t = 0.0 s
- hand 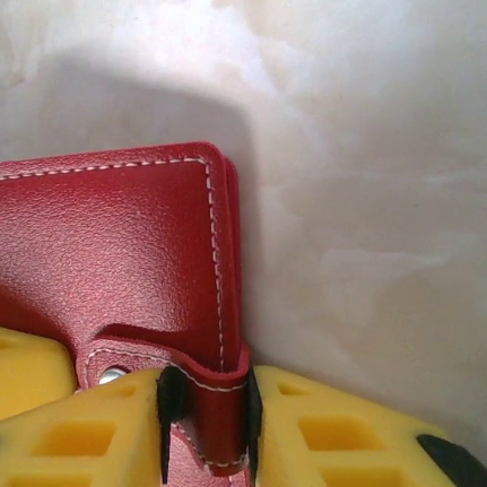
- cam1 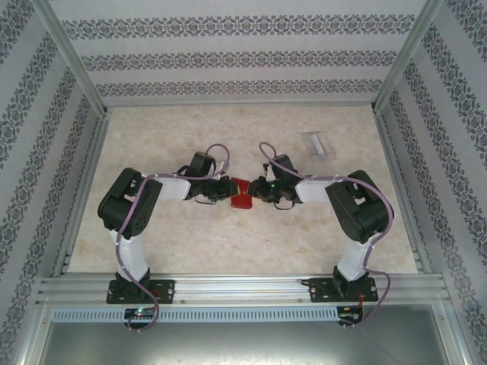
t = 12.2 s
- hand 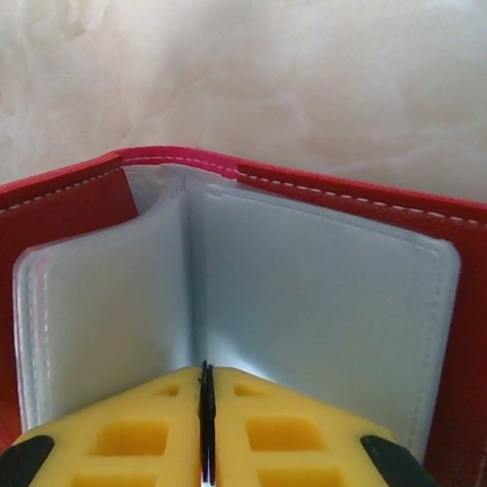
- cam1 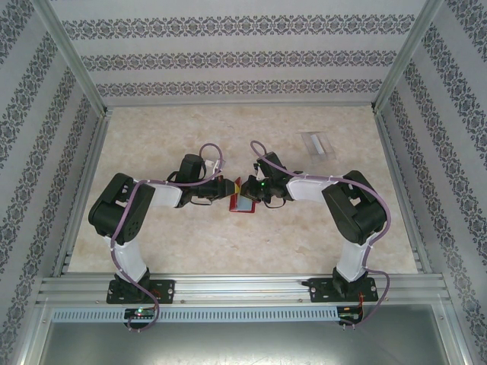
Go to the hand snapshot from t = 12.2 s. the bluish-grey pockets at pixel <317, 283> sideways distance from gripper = right 20 millimetres
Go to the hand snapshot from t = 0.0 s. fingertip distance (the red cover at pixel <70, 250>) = 42 millimetres
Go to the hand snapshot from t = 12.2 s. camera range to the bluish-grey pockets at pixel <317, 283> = 81 millimetres
